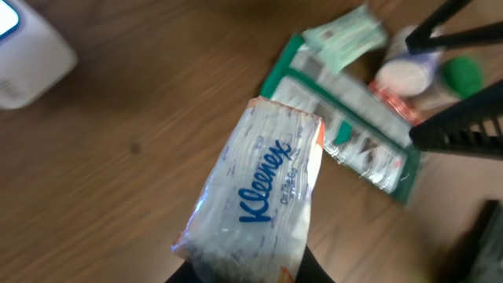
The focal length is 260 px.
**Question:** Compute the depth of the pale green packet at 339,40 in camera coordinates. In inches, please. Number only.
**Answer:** 15.8

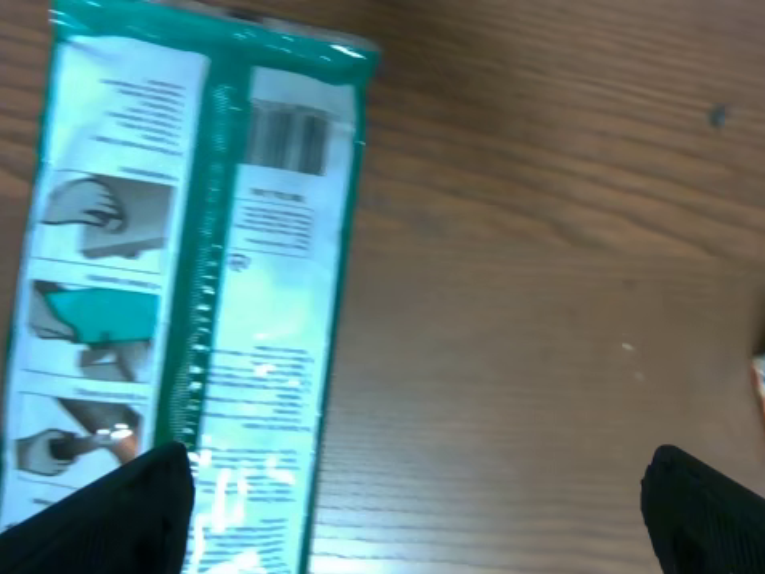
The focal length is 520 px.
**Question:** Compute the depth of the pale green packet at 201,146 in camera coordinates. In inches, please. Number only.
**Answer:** 8.9

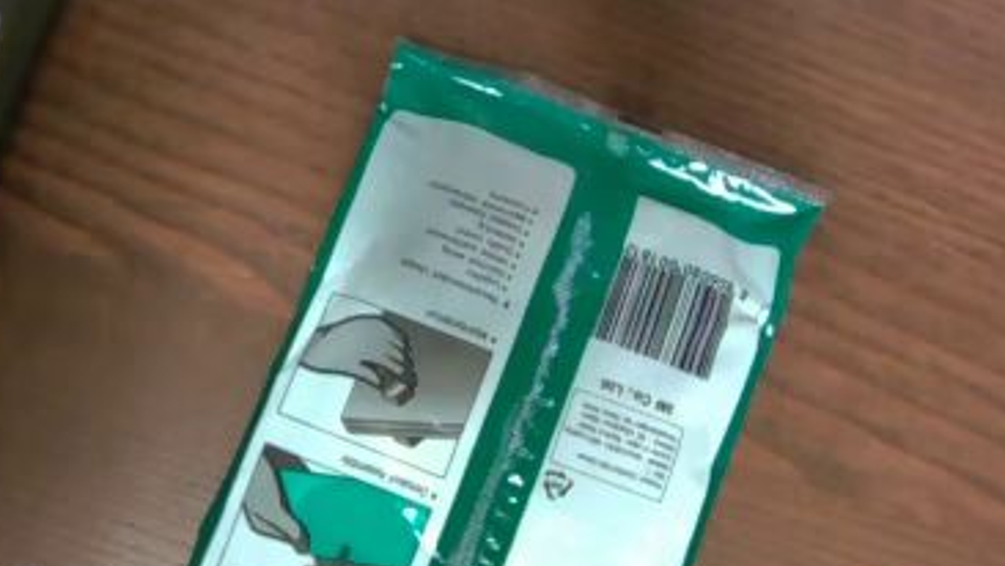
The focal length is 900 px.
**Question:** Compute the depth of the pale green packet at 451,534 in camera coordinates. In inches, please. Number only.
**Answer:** 9.9

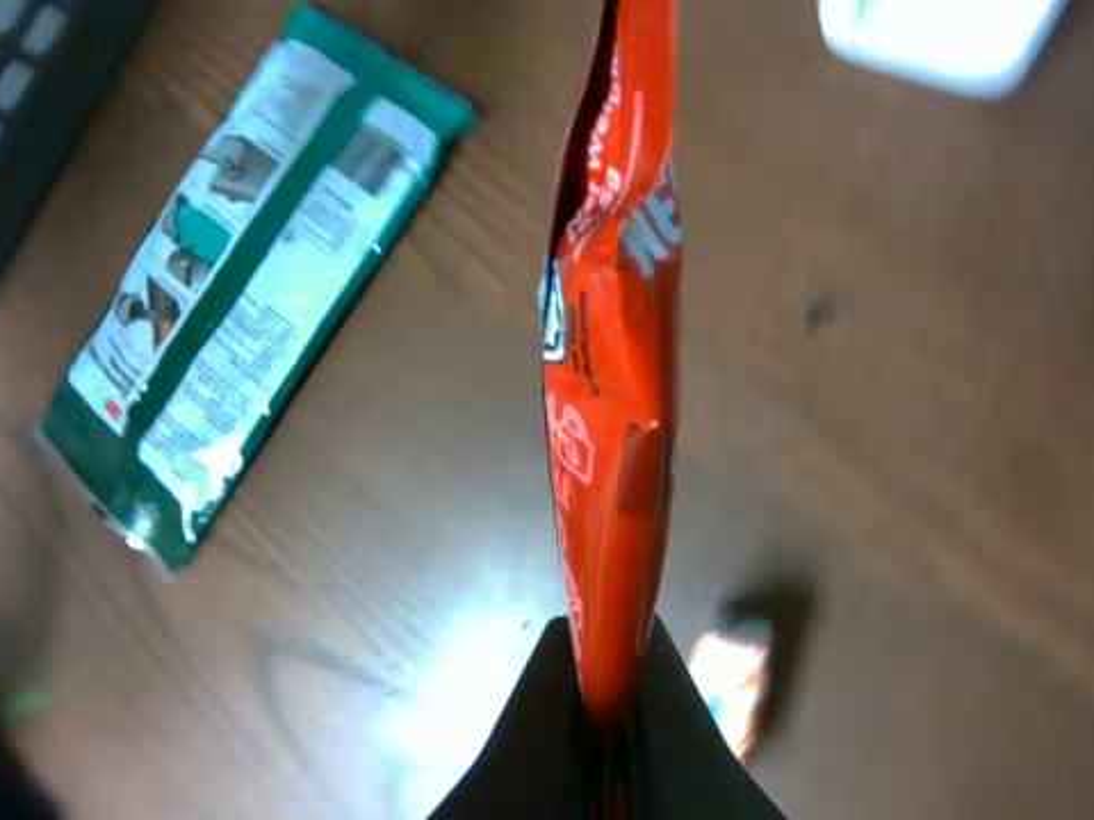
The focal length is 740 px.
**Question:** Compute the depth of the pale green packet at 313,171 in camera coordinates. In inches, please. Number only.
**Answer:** 15.4

